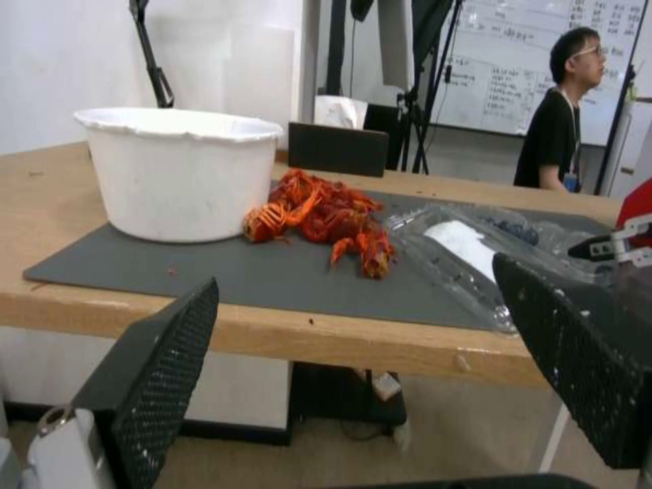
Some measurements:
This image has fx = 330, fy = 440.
From the viewpoint of this photo, the surface at column 69, row 210 is 40 cm away.
From the viewpoint of this photo, the surface at column 467, row 403 is 138 cm away.
From the viewpoint of this photo, the surface at column 313, row 349 is 26 cm away.
From the viewpoint of this photo, the surface at column 588, row 464 is 119 cm away.
